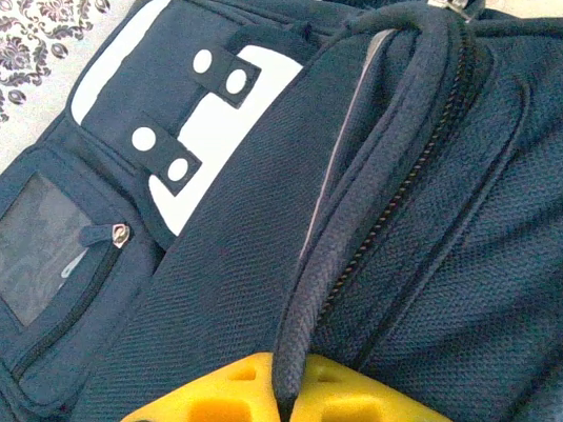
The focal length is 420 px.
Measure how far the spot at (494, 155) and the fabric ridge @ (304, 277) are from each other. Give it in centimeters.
5.7 centimeters
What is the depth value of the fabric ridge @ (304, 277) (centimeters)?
7.8 centimeters
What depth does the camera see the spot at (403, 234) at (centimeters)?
9.5 centimeters
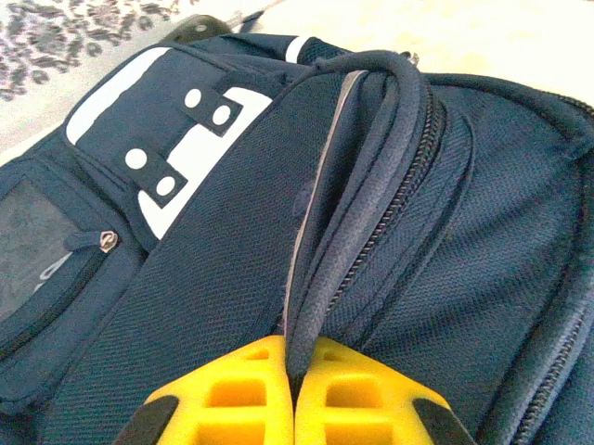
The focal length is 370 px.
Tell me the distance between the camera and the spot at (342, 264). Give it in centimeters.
7.5 centimeters
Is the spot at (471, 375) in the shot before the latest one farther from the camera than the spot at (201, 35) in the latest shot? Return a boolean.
False
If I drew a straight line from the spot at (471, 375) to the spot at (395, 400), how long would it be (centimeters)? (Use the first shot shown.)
2.6 centimeters
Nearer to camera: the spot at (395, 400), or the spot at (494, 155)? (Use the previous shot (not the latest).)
The spot at (395, 400)
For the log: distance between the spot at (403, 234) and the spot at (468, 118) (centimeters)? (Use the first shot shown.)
3.5 centimeters
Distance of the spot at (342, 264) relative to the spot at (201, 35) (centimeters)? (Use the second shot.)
38.2 centimeters
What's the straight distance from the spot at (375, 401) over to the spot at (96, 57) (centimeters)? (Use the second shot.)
43.6 centimeters
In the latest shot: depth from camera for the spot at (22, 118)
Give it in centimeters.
38.0 centimeters
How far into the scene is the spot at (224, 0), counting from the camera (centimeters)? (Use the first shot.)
26.3 centimeters
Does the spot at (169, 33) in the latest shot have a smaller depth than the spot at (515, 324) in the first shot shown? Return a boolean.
False
